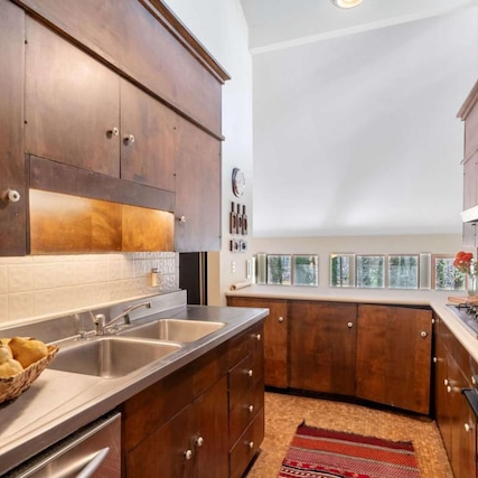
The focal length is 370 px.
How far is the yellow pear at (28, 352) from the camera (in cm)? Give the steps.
Edge pixels: (10, 348), (48, 348)
Actual size ≈ 11.0 cm
Size in pixels = 48 − 10 = 38 px
Depth = focal length × actual size ÷ size in pixels = 370 × 11.0 ÷ 38 = 107.1 cm
